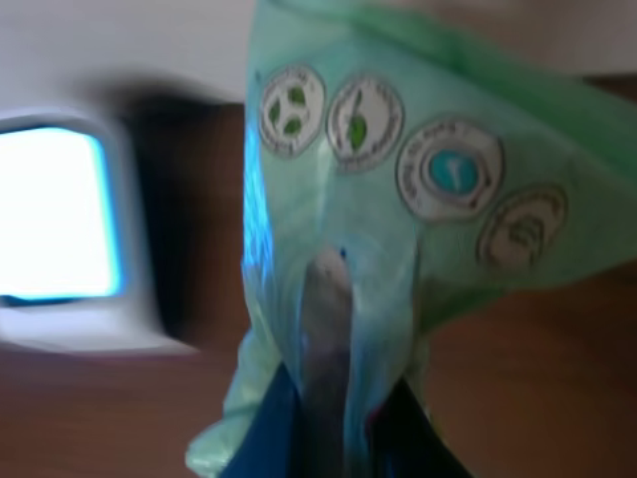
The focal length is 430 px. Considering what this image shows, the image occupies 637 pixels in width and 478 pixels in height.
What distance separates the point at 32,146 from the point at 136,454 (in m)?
0.172

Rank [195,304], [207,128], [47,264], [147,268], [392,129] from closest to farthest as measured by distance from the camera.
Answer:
[392,129]
[47,264]
[147,268]
[195,304]
[207,128]

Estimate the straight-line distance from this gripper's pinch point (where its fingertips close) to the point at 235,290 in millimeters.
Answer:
164

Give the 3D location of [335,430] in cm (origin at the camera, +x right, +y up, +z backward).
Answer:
(0.3, -3.0, -6.8)

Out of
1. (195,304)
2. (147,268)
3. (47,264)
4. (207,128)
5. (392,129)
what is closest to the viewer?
(392,129)

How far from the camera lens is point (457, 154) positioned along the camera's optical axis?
0.270 feet

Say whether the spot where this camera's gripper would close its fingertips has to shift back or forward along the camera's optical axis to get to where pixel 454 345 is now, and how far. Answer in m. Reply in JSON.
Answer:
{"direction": "forward", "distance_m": 0.129}

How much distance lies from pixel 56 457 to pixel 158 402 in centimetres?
7.0

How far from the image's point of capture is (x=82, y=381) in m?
0.257

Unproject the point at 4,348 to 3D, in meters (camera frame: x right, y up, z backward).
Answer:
(-0.198, -0.069, -0.272)

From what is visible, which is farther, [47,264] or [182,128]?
[182,128]

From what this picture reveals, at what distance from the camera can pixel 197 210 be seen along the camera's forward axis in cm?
26.6

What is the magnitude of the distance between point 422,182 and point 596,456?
0.200 metres

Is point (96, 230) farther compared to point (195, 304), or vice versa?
point (195, 304)

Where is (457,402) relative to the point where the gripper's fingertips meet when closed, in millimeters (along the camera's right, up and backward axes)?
(70, -49, -123)

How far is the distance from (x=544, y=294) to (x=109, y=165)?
22.6 cm

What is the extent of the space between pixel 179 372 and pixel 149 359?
0.83 inches

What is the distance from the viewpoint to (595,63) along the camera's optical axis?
23.9 cm

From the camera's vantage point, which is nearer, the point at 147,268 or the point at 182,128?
the point at 147,268

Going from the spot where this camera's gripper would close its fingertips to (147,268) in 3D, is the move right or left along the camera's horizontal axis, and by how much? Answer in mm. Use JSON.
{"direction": "left", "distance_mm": 88}

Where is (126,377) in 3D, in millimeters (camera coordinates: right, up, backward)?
(-112, -81, -253)

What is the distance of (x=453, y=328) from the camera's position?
226mm

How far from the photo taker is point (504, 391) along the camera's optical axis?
0.705 feet

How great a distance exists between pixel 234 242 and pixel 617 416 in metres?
0.218

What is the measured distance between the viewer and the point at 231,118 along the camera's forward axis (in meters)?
0.274

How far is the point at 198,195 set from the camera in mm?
267

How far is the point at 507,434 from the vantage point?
0.692 feet
